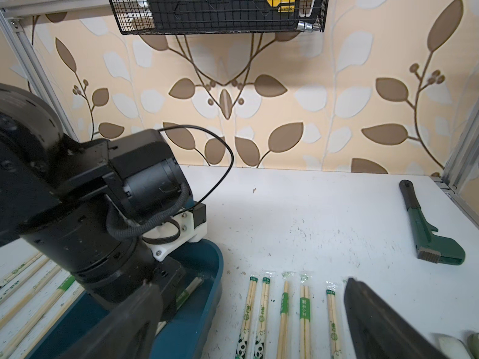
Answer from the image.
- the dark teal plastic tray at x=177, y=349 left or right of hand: Left
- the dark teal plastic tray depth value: 26 cm
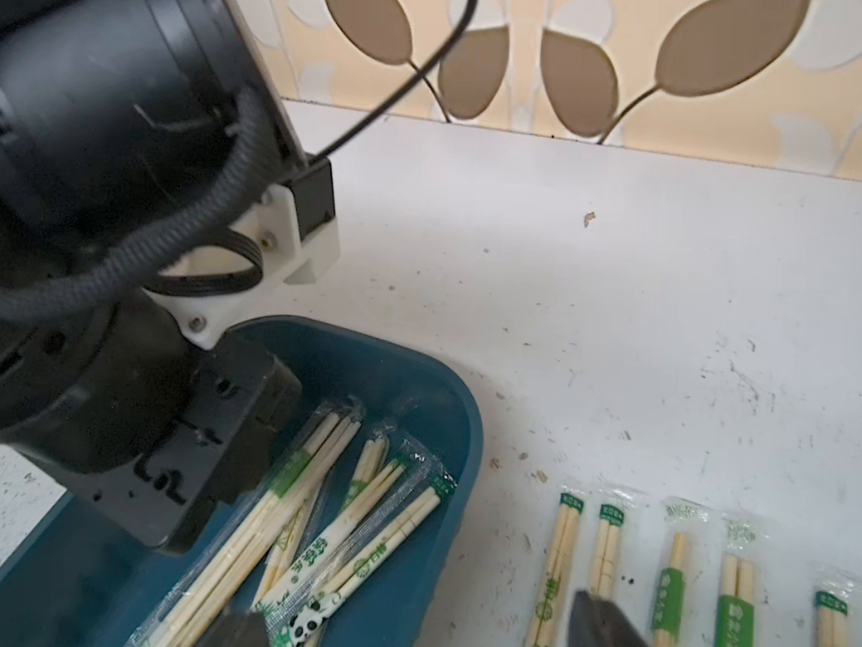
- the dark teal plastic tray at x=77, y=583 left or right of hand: Left
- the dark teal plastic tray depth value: 26 cm
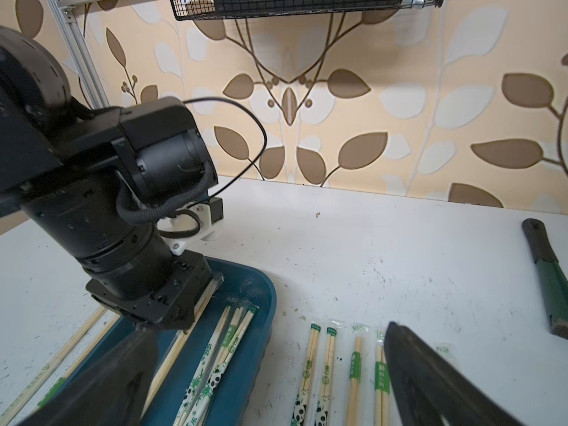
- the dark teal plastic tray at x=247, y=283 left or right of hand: Left
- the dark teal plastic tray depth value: 32 cm
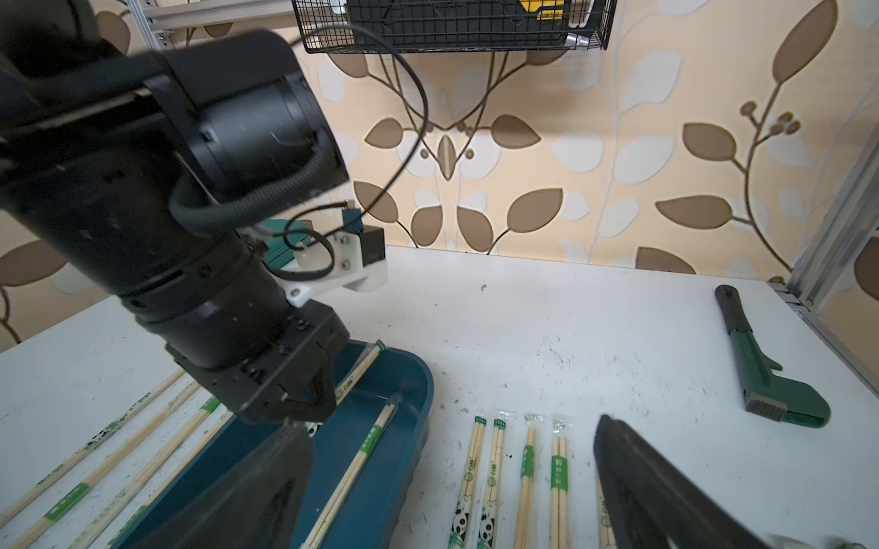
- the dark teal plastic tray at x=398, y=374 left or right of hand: Left
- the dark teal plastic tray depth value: 33 cm
